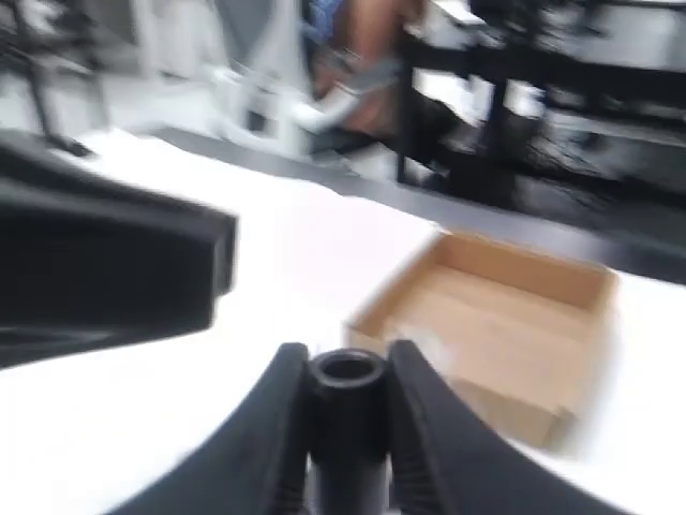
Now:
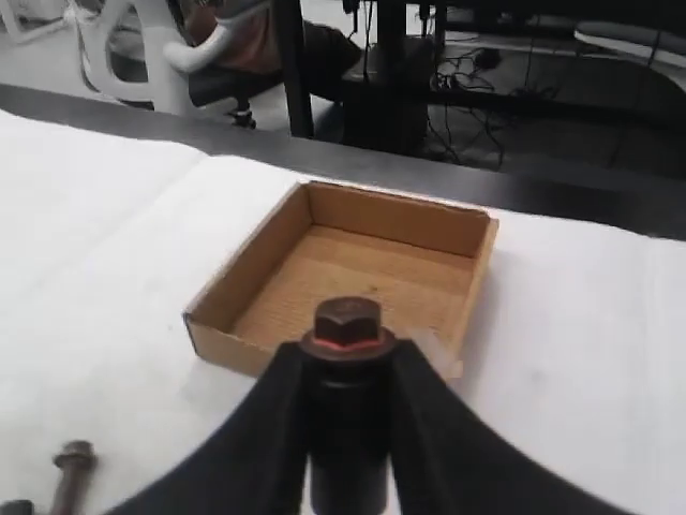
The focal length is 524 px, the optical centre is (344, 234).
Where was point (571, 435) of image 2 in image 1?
out of view
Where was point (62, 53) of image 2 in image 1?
[198, 106]
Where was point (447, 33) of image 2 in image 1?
[556, 116]
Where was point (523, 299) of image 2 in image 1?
[634, 353]
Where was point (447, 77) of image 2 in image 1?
[552, 158]
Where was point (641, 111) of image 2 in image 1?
out of view
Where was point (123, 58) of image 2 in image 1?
[259, 115]
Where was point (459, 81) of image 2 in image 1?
[564, 162]
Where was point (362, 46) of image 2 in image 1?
[471, 122]
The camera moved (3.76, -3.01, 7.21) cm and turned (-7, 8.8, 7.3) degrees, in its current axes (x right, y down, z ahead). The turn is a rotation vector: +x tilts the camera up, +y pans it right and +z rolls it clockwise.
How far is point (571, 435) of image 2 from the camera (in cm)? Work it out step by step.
Same point in image 1: out of view, so can't triangulate
Depth by eye ~ 28.2 cm
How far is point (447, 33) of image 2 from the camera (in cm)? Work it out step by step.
Same point in image 1: (556, 116)
Lens distortion: small
Corrected for the turn = (556, 116) rotated by (7, -8.8, -7.3) degrees = (453, 33)
Disparity in x = 453 - 447 = 6 px, too small to triangulate
Depth by eye ~ 263.7 cm
